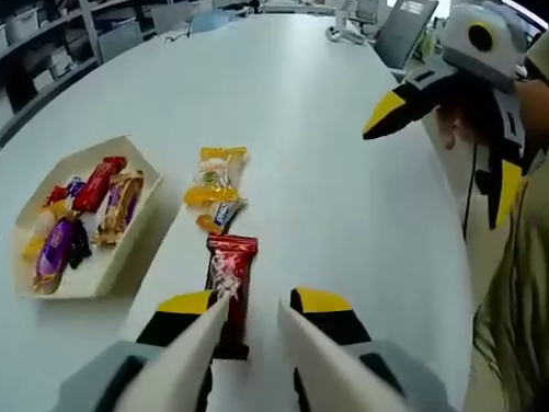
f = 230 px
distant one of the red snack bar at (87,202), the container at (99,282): red snack bar
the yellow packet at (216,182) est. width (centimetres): 4.0
